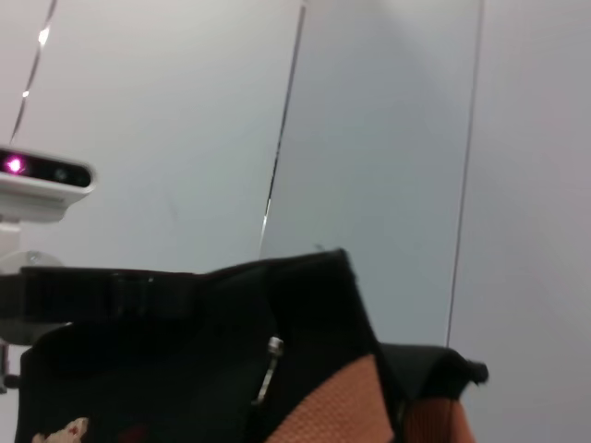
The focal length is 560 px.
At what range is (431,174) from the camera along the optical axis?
0.74 m

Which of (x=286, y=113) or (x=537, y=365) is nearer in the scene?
(x=537, y=365)

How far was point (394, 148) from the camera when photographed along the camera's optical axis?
0.81 m

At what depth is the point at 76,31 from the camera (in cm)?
81.9

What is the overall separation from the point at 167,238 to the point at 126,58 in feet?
0.93

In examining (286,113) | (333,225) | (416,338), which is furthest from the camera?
(286,113)

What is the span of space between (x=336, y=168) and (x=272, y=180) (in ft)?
0.57

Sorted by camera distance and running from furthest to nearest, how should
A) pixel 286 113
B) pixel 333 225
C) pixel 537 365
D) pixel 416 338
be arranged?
pixel 286 113 > pixel 333 225 > pixel 416 338 > pixel 537 365

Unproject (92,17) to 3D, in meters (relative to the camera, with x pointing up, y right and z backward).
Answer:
(0.304, -0.309, -0.836)

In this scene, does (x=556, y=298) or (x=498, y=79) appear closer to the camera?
(x=556, y=298)

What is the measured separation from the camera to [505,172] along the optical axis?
0.66 m

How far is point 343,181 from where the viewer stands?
0.87 meters

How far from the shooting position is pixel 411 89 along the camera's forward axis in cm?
81.5

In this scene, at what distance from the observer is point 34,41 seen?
0.78 meters

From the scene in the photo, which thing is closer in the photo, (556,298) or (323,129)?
(556,298)

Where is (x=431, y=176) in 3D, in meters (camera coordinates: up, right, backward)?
(0.061, 0.172, -0.742)

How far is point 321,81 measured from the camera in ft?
3.26

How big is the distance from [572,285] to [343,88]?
51.3 centimetres

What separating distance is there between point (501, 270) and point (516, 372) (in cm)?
11.1

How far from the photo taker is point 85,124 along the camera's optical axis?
32.17 inches

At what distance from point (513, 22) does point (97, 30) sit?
58.6cm

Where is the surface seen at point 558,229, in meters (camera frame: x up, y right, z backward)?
(-0.007, 0.270, -0.593)

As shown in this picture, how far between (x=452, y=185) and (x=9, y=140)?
58.3 cm
